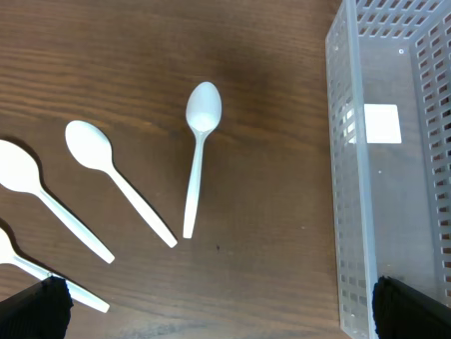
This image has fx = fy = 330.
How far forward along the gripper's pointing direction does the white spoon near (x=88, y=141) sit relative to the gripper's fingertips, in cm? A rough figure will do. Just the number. 24
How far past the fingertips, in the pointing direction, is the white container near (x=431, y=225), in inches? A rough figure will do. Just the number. 8
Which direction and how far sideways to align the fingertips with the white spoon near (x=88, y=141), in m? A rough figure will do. left 0.13
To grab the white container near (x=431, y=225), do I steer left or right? right
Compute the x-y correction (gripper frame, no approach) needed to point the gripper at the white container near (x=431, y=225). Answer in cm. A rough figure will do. right 22; down 12
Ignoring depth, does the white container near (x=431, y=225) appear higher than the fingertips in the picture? yes
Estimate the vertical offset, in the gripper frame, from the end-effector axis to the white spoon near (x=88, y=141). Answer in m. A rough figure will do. down 0.04
